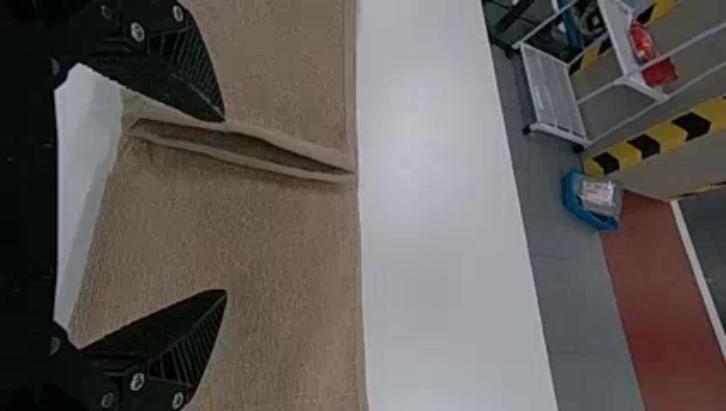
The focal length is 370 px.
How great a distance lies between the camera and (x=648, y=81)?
62.52 inches

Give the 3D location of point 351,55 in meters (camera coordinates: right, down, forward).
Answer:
(-0.016, -0.139, 0.348)

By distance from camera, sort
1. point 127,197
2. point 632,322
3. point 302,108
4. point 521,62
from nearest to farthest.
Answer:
point 127,197
point 302,108
point 632,322
point 521,62

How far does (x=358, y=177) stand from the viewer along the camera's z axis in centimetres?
31.9

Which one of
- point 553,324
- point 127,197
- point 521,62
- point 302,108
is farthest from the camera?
point 521,62

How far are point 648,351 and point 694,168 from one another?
38.58 inches

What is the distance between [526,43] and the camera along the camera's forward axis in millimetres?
2106

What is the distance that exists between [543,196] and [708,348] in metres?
1.255

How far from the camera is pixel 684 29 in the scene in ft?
5.592

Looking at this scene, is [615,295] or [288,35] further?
[615,295]

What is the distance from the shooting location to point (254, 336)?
23.1 cm

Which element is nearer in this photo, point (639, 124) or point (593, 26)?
point (639, 124)

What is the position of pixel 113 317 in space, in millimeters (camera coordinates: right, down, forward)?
(-138, 62, 200)

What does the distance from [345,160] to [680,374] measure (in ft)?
7.468

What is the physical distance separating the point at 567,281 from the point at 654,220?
1023mm

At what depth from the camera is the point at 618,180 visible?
2042mm

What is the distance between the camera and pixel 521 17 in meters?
2.265

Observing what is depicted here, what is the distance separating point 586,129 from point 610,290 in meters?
0.859

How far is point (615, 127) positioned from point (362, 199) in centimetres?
201.2

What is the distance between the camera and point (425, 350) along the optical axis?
292 mm

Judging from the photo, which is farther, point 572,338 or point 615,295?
point 615,295

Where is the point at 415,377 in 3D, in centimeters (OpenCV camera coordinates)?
(3.5, 13.1, 27.9)

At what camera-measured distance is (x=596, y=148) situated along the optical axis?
6.439ft
